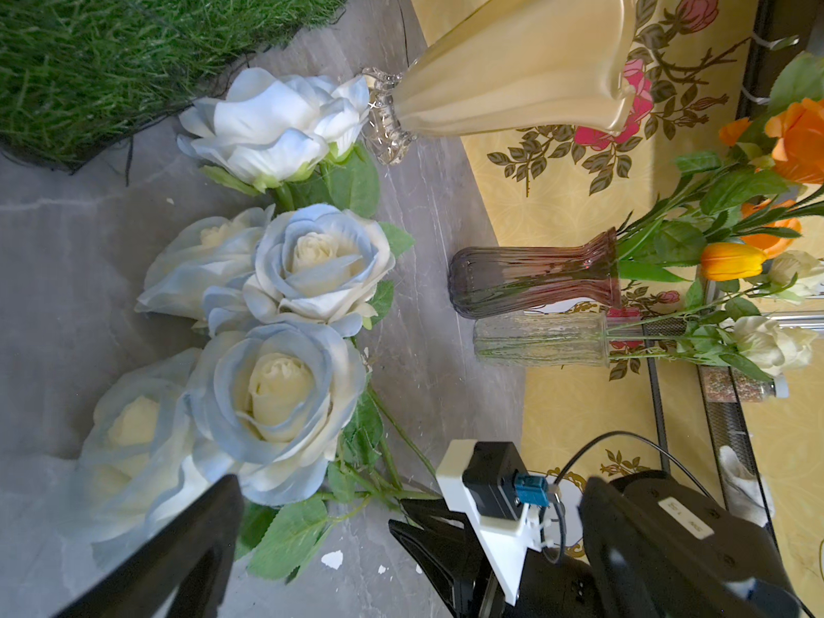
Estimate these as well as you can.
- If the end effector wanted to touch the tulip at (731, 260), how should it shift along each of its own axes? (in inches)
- right by 11.8 inches, then down by 1.0 inches, then forward by 9.3 inches
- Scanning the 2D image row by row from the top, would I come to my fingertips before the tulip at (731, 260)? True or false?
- false
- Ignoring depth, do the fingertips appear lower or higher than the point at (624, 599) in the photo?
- higher
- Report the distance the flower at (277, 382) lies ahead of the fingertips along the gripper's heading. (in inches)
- 2.3 inches
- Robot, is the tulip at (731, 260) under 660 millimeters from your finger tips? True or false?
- true
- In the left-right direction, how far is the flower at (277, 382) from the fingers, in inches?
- left by 2.2 inches
